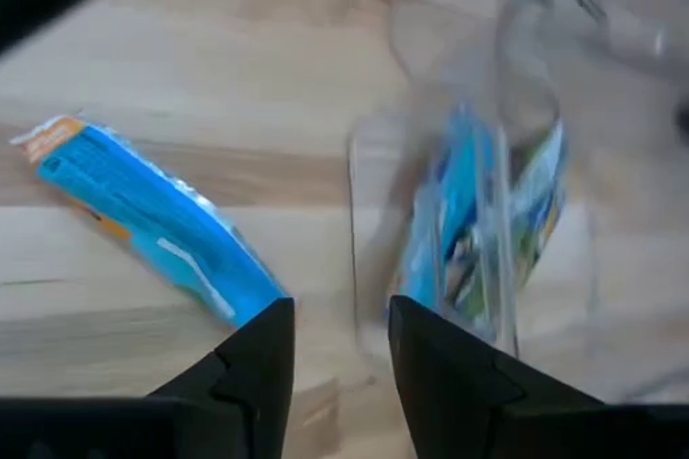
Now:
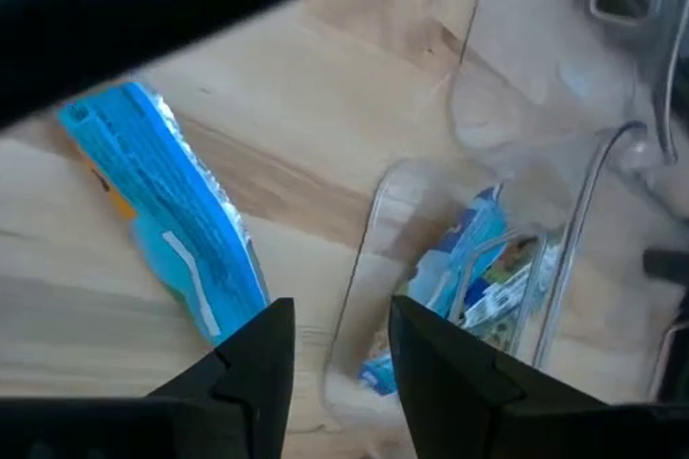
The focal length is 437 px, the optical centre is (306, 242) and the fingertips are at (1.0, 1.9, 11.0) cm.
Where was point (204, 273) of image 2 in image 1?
[202, 264]
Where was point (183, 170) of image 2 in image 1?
[154, 183]
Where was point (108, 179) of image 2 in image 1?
[97, 211]
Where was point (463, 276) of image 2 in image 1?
[462, 200]
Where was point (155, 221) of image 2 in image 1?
[146, 233]
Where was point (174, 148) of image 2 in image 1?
[140, 168]
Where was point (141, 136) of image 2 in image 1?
[110, 167]
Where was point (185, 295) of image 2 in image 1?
[195, 289]
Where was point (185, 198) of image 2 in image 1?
[163, 206]
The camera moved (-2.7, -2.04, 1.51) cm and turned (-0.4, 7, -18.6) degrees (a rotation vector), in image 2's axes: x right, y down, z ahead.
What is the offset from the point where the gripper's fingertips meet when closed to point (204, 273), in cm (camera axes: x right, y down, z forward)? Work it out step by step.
Match in image 1: (202, 264)
Lens distortion: small
With the camera's turn undone = (202, 264) rotated by (0.4, -7, 18.6) degrees = (143, 217)
Parallax in x = 143 - 204 = -61 px
Pixels from centre = 143 - 306 = -163 px
Depth = (focal length × move right - pixels from centre × move ahead) / parallax = (437 × (-2.7) - (-163) × 1.51) / (-61) = (-1179.9 - (-246.13)) / (-61) = -933.77 / (-61) = 15.3 cm
Right of the camera = (x - centre x) × depth / focal length = (204 - 306) × 15.3 / 437 = -3.6 cm
Down from the camera = (y - centre y) × depth / focal length = (273 - 242) × 15.3 / 437 = 1.1 cm
From the fingertips = (right, down, depth) - fingertips = (-3.6, 1.1, 15.3) - (1.0, 1.9, 11.0) = (-4.6, -0.8, 4.3) cm
Between the fingers? no
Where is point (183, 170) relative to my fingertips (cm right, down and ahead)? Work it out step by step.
Match in image 1: (154, 183)
Lens distortion: small
With the camera's turn undone = (154, 183) rotated by (0.4, -7, 18.6) degrees = (121, 120)
Parallax in x = 121 - 183 = -62 px
Pixels from centre = 121 - 306 = -185 px
Depth = (focal length × move right - pixels from centre × move ahead) / parallax = (437 × (-2.7) - (-185) × 1.51) / (-62) = (-1179.9 - (-279.35)) / (-62) = -900.55 / (-62) = 14.5 cm
Right of the camera = (x - centre x) × depth / focal length = (183 - 306) × 14.5 / 437 = -4.1 cm
Down from the camera = (y - centre y) × depth / focal length = (170 - 242) × 14.5 / 437 = -2.4 cm
From the fingertips = (right, down, depth) - fingertips = (-4.1, -2.4, 14.5) - (1.0, 1.9, 11.0) = (-5.1, -4.3, 3.5) cm
Between the fingers? no
